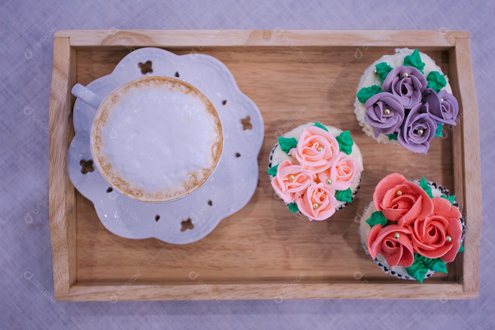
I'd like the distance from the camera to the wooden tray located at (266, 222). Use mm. roughly 370 millimeters
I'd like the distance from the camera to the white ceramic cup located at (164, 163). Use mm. roughly 318 millimeters
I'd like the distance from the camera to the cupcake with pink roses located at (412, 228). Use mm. roughly 331 millimeters
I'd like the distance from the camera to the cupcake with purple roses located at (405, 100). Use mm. roughly 331 millimeters
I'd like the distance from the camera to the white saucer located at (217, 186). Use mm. roughly 361 millimeters
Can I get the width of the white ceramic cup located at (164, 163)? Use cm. roughly 9.1 centimeters
